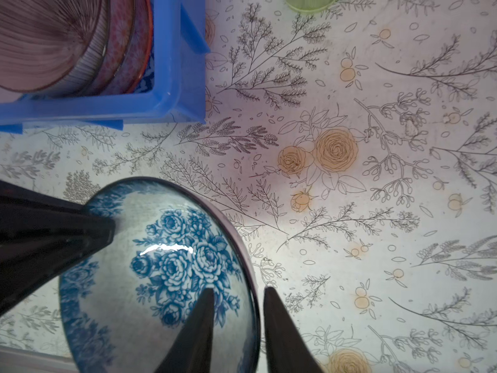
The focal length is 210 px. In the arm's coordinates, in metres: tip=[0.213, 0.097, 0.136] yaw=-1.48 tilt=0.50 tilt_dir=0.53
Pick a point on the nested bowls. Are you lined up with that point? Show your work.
Nested bowls: at (34, 42)
Going straight down, the gripper lands at: (264, 230)
Gap right in the image ≈ -0.179 m
Gap up in the image ≈ 0.157 m
Image right, in the arm's axes = (cos(yaw), sin(yaw)) = (cos(-1.48), sin(-1.48)) = (0.091, -0.996)
Image up, in the arm's axes = (-sin(yaw), cos(yaw)) = (0.996, 0.091)
Move = gap right × image right + gap up × image up = -0.179 × (0.091, -0.996) + 0.157 × (0.996, 0.091) = (0.140, 0.193) m
New position = tip + move = (0.213, 0.097) + (0.140, 0.193) = (0.353, 0.290) m
Length of the move = √(0.140² + 0.193²) = 0.238 m
Lined up (within 0.02 m)? 0.238 ≥ 0.02, so no
